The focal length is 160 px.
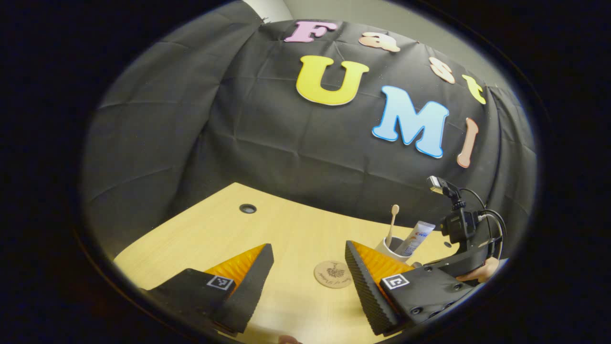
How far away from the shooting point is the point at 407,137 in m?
0.650

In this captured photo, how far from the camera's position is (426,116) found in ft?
1.962

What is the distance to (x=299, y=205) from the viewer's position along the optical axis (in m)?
0.639

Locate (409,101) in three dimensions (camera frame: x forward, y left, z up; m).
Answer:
(0.609, -0.573, 0.464)

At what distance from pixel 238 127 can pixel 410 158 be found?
95.4 centimetres

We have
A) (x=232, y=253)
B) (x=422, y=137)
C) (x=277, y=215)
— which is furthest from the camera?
(x=422, y=137)

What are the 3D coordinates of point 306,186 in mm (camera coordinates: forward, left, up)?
(771, 1, -67)

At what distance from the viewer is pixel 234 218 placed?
16.75 inches

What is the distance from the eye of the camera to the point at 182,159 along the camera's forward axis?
683 millimetres

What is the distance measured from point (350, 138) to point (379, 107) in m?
0.259

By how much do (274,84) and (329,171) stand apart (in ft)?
2.040

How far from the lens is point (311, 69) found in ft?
2.159

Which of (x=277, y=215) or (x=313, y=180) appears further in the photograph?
(x=313, y=180)

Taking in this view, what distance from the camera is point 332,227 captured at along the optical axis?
52.6 cm

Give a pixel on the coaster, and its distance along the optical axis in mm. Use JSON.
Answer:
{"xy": [333, 274], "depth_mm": 292}

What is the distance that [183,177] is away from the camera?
2.389 feet

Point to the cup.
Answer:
(394,245)

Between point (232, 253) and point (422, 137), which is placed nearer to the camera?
point (232, 253)

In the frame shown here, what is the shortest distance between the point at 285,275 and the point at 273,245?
4.33 inches
